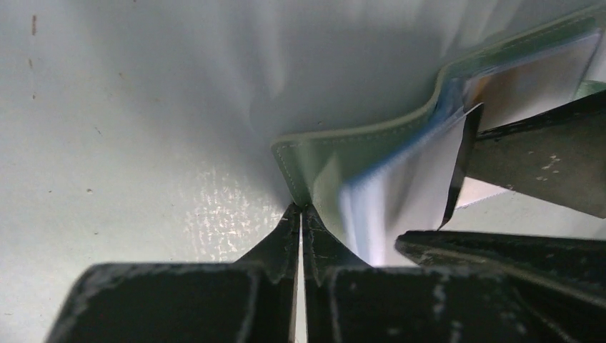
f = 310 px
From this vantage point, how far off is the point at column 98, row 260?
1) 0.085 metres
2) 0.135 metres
2
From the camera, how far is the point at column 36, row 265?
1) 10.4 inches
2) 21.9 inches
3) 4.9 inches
3
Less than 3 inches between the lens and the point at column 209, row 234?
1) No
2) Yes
1
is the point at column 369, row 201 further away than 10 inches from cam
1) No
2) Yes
1
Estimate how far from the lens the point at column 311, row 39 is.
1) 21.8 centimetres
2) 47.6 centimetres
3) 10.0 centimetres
3
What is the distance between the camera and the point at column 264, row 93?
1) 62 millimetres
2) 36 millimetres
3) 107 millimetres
3
